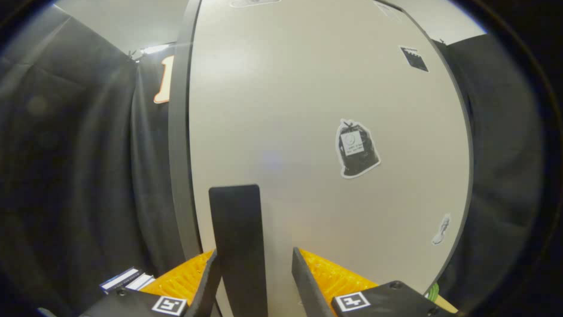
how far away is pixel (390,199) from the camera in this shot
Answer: 16.9 centimetres
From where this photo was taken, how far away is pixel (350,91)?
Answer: 17.8 centimetres
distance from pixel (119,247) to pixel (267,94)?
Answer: 78.3 centimetres
